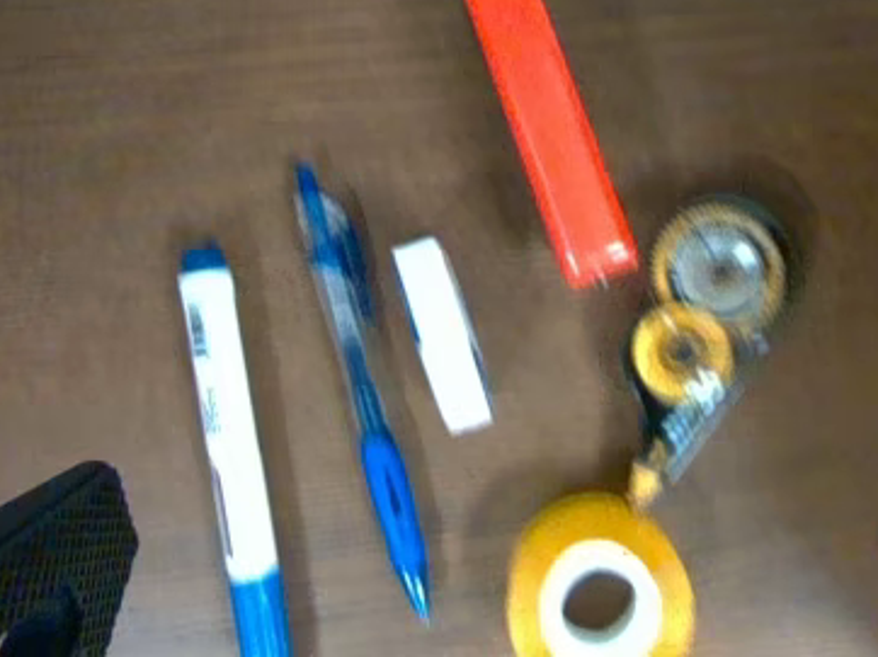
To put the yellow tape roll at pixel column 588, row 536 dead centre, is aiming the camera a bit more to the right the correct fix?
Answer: yes
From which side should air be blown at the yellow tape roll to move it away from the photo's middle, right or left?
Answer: left
